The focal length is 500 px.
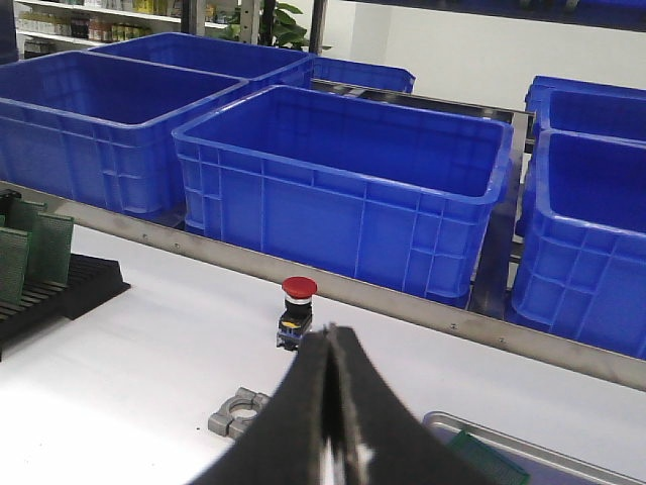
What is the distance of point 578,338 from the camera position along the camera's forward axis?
579 millimetres

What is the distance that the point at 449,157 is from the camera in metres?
0.84

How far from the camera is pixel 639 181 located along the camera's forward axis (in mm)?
758

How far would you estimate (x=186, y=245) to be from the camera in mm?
732

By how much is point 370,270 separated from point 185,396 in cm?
28.0

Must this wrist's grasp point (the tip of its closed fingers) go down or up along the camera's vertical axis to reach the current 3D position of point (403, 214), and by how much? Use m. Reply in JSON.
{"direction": "up", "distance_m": 0.051}

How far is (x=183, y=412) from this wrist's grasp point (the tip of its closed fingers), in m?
0.38

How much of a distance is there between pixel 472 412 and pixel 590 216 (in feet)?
1.53

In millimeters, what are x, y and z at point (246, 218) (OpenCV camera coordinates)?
(-101, -17, 683)

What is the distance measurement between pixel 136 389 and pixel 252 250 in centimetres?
27.4

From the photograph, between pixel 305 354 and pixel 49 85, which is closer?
pixel 305 354

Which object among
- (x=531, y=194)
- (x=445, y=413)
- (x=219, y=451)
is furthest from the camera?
(x=531, y=194)

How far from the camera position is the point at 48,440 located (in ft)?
1.34

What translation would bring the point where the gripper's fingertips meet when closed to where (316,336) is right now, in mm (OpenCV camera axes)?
(-4, -9, -9)

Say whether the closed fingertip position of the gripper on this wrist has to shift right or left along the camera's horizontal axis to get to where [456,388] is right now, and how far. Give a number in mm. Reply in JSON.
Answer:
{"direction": "right", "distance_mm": 140}

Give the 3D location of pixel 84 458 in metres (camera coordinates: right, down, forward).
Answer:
(-0.186, 0.179, 0.395)

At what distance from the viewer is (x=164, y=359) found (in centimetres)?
51.7

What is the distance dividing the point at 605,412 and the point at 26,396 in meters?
0.56

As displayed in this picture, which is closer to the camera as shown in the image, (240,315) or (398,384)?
(398,384)

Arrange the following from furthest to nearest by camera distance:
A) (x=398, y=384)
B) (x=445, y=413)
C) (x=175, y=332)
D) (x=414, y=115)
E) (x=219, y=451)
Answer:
(x=414, y=115)
(x=175, y=332)
(x=398, y=384)
(x=445, y=413)
(x=219, y=451)

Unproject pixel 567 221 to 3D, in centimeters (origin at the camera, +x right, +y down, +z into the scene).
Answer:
(25.8, -1.0, 52.2)

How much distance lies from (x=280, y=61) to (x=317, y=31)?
1.24 m

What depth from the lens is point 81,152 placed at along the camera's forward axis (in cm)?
74.0

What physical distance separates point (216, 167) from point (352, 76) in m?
1.56

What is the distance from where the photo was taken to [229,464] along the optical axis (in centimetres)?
6.6

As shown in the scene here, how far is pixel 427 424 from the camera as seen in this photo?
46.5cm

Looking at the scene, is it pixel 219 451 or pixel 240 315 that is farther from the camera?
pixel 240 315
